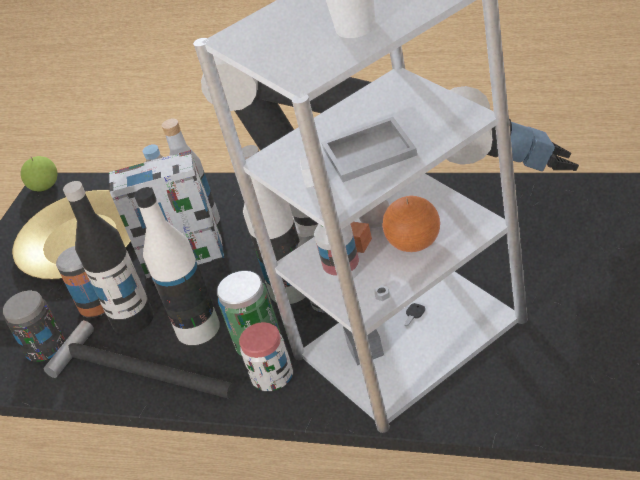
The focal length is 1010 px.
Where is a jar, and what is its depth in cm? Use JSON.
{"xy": [33, 325], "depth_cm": 169.2}
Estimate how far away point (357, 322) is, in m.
1.34
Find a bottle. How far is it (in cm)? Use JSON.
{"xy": [176, 274], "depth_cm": 160.2}
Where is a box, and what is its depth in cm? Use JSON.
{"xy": [174, 202], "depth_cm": 176.3}
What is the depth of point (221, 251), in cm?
185.0
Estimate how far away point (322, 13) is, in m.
1.25
